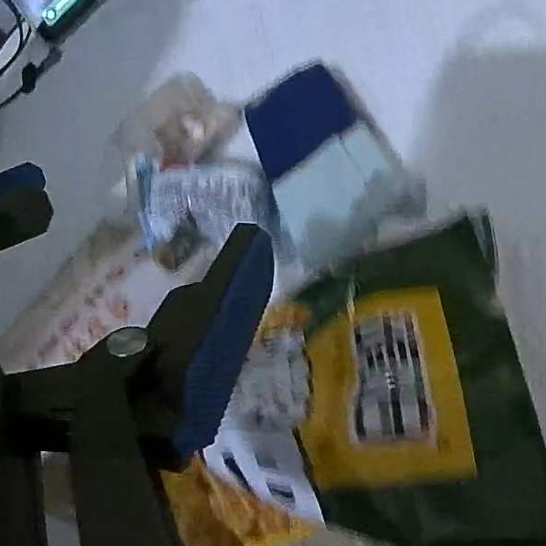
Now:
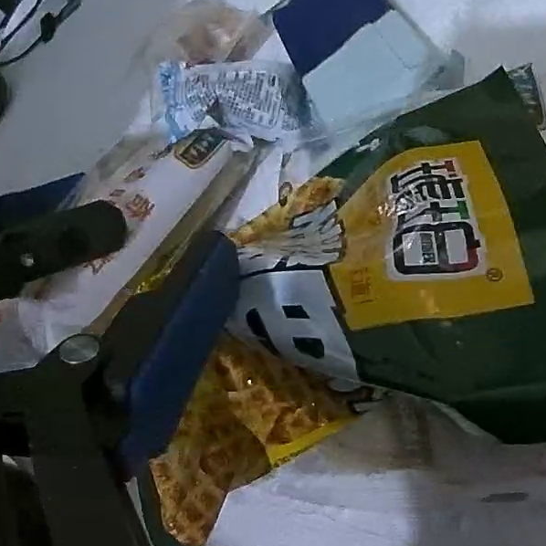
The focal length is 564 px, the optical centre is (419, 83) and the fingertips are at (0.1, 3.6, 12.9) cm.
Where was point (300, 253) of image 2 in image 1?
[271, 401]
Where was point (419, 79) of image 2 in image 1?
[384, 203]
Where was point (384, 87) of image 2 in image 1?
[349, 209]
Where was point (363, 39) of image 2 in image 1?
[332, 152]
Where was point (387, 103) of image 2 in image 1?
[351, 227]
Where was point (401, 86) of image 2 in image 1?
[365, 211]
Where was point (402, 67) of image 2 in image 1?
[368, 186]
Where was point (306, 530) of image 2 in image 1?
out of view
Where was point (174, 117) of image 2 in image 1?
[149, 222]
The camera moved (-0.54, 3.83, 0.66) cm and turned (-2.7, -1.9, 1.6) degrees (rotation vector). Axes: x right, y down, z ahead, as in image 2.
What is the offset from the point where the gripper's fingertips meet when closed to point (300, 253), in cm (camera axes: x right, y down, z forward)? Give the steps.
Match in image 1: (271, 401)
Lens distortion: too large to triangulate
Depth: about 11.9 cm
Right of the camera: about -2.6 cm
Down from the camera: about 3.8 cm
From the fingertips = (right, down, depth) - fingertips = (-2.6, 3.8, 11.9) - (0.1, 3.6, 12.9) = (-2.7, 0.2, -1.0) cm
Between the fingers? maybe
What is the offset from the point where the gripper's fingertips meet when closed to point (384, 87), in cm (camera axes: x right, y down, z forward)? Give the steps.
Match in image 1: (349, 209)
Lens distortion: small
Corrected for the turn = (349, 209) rotated by (2.7, 1.9, -1.6) degrees = (372, 183)
Shift in y = 183 - 87 = 96 px
Pixels from centre = 183 - 83 = 100 px
Depth = (focal length * move down - pixels from centre * move ahead) / shift = (564 * 3.83 - 100 * 0.66) / 96 = (2160.12 - 66) / 96 = 2094.12 / 96 = 21.8 cm
Right of the camera = (x - centre x) * depth / focal length = (384 - 419) * 21.8 / 564 = -1.4 cm
Down from the camera = (y - centre y) * depth / focal length = (87 - 83) * 21.8 / 564 = 0.2 cm
From the fingertips = (right, down, depth) - fingertips = (-1.4, 0.2, 21.8) - (0.1, 3.6, 12.9) = (-1.5, -3.4, 8.9) cm
Between the fingers? no
